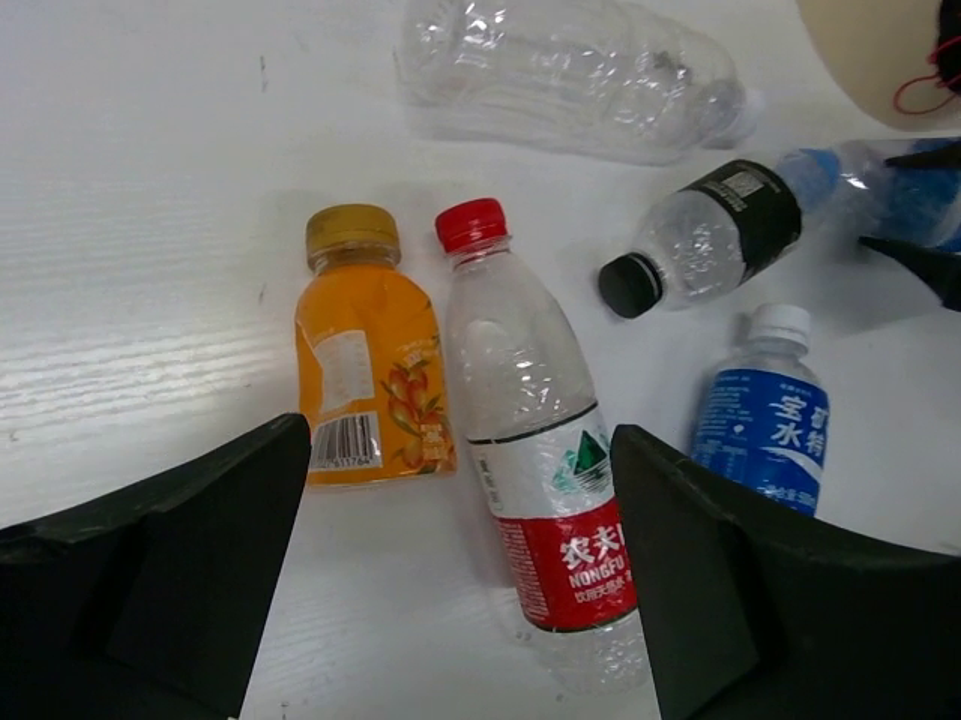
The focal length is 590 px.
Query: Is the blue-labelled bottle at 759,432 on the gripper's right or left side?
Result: right
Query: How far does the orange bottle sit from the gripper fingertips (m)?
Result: 0.074 metres
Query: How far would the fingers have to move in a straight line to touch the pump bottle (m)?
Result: no pump bottle in this image
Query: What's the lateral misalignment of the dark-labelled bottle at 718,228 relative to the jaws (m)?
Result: 0.122 metres to the right
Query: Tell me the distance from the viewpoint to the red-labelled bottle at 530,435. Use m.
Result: 0.245 metres
